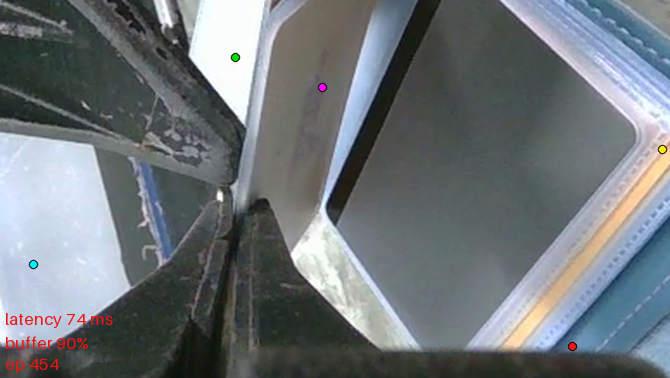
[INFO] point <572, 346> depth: 0.159 meters
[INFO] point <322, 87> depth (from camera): 0.153 meters
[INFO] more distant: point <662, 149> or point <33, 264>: point <33, 264>
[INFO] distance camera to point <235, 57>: 0.252 meters
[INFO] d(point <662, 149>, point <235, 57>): 0.155 meters
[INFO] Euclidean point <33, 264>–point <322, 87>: 0.465 meters
